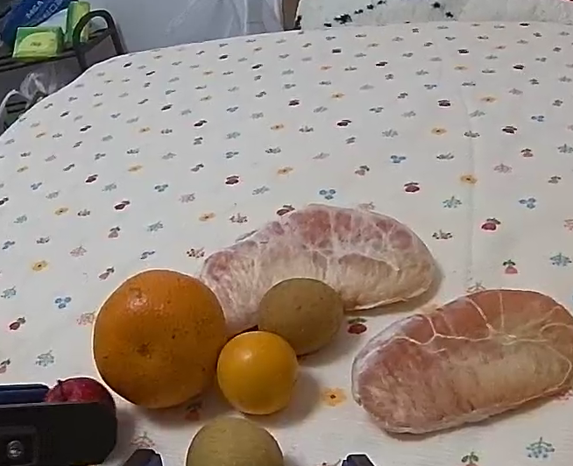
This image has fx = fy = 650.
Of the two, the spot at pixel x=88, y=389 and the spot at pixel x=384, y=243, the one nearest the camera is the spot at pixel x=88, y=389.
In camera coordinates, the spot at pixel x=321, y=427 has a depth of 0.187 m.
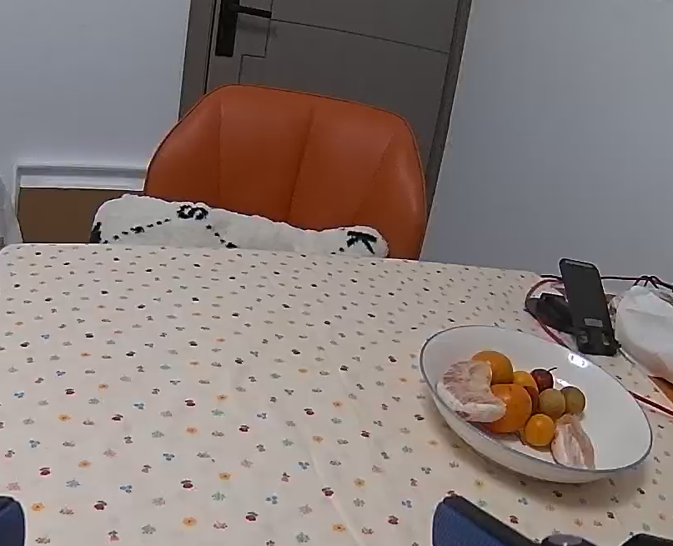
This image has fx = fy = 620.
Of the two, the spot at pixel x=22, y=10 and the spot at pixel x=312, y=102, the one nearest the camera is the spot at pixel x=312, y=102.
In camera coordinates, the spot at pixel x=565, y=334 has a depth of 0.690 m.
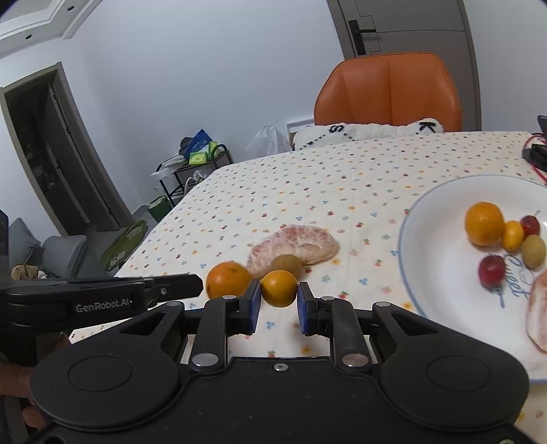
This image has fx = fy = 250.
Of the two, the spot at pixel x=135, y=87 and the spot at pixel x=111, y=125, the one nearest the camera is the spot at pixel x=135, y=87.
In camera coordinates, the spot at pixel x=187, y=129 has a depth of 1.861 m.
